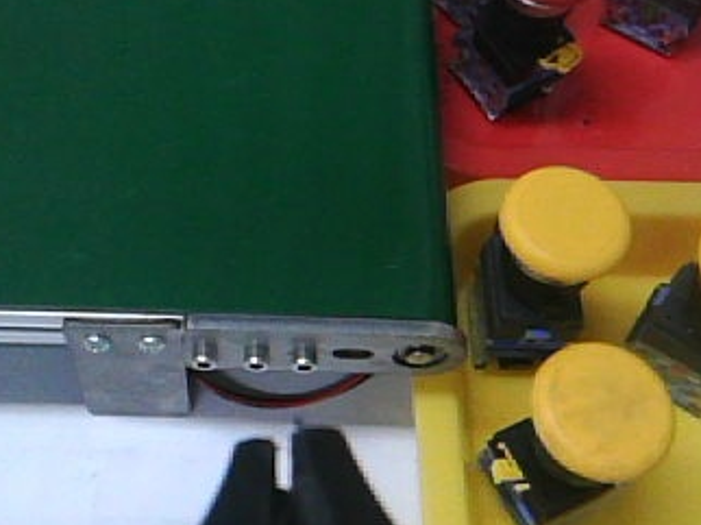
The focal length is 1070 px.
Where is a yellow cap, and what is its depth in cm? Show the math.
Location: (604, 412)
Endpoints: (532, 412), (671, 412)
Size in the image = 671 - 532 = 139 px
True size: about 3.6 cm
Distance = focal length * true size / size in the image = 1070 * 3.6 / 139 = 27.7 cm
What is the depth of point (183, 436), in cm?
35.6
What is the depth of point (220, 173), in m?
0.324
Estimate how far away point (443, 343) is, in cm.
30.4
